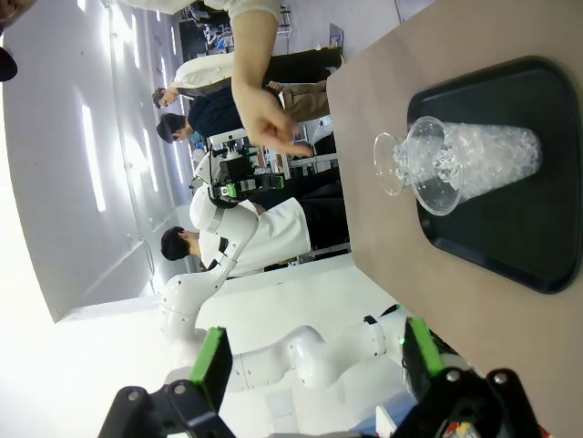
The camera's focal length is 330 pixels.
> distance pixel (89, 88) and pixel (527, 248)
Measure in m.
approximately 4.14 m
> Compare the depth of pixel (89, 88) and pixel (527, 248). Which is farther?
pixel (89, 88)
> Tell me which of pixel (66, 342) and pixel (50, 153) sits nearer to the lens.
pixel (66, 342)
